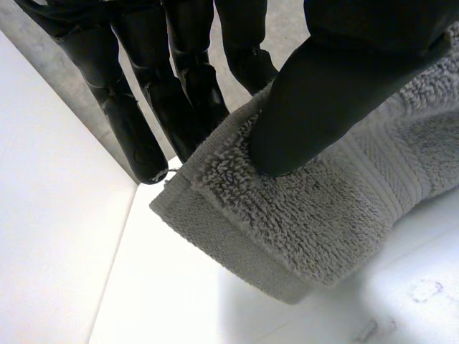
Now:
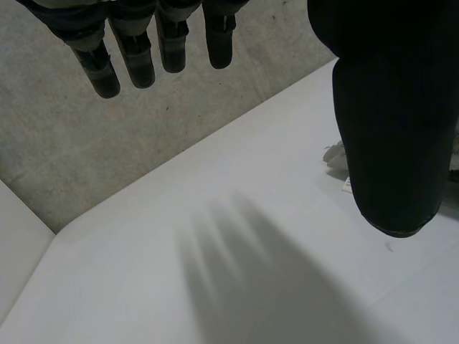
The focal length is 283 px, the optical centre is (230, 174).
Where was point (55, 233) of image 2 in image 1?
[137, 184]
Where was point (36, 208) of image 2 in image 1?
[121, 161]
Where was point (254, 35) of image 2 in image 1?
out of view
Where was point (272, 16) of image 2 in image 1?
out of view
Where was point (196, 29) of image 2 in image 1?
out of view
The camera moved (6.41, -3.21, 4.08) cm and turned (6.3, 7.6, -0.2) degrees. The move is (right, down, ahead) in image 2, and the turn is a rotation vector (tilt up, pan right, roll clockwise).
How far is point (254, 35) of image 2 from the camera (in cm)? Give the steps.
In image 1: out of view, so can't triangulate
Depth by eye ~ 62.5 cm
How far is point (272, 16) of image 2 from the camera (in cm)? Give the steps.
In image 1: out of view, so can't triangulate
Depth by eye ~ 62.4 cm
